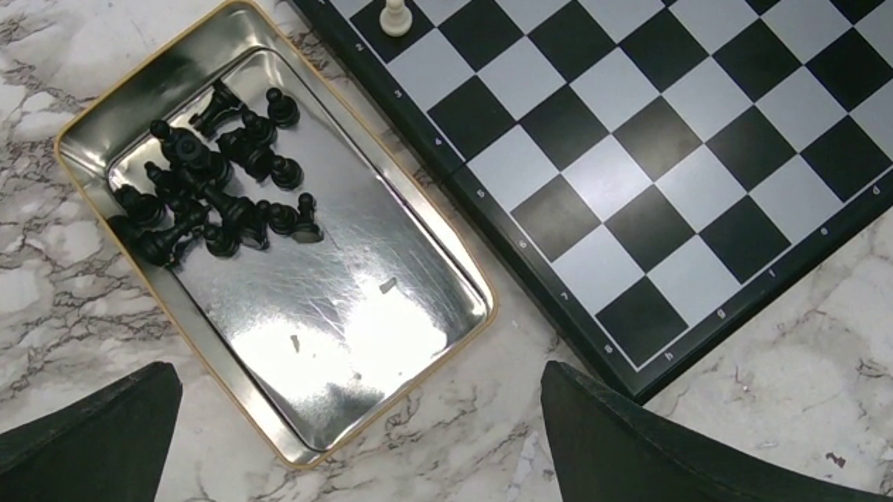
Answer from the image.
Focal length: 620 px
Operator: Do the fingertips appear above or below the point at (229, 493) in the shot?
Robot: Above.
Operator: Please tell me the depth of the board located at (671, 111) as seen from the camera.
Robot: ~296 mm.
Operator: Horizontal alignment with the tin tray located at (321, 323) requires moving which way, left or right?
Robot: Left.
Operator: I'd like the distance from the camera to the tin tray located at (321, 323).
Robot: ~308 mm.
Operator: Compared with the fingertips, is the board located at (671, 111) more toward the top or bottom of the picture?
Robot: Top.
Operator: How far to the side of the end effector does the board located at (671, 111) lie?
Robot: Right by 147 mm.
